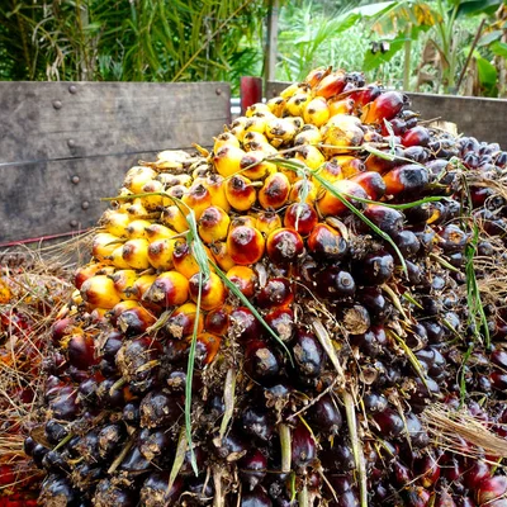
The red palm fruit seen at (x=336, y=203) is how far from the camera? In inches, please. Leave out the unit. 21.2
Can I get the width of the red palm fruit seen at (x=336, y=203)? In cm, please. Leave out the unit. 2.7
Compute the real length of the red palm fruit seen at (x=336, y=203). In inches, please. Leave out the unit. 1.7
